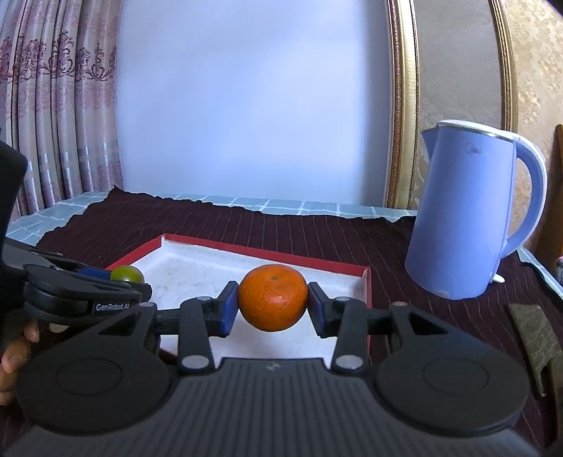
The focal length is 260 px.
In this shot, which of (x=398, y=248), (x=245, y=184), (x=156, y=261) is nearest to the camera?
(x=156, y=261)

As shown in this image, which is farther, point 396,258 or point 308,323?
point 396,258

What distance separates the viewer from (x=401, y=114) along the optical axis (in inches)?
23.47

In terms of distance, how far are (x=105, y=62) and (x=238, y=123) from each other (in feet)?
2.796

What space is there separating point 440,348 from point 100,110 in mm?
1426

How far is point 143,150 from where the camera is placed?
3.473 ft

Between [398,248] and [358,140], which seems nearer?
[398,248]

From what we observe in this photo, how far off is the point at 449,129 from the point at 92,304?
38.4 cm

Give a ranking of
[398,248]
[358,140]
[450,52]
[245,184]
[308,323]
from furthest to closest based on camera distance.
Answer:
[245,184]
[358,140]
[450,52]
[398,248]
[308,323]

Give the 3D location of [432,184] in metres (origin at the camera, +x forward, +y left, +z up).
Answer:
(0.298, -0.210, 0.052)

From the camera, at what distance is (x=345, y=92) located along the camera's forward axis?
2.369 feet

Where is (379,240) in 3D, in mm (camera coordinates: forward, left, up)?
(450, -192, -30)

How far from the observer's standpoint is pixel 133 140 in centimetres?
105.8

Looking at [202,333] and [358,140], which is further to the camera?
[358,140]

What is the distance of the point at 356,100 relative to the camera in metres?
0.719

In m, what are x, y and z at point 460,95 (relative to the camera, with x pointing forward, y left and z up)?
(0.518, -0.514, 0.353)

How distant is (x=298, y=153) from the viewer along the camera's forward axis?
2.783ft

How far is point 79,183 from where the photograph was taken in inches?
35.74

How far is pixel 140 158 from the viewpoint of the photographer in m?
1.080

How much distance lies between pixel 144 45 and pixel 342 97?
0.904 m

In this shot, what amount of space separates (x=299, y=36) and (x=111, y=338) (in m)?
0.913

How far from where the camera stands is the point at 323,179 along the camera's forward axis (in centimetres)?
85.2

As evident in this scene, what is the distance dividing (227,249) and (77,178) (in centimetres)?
98.6
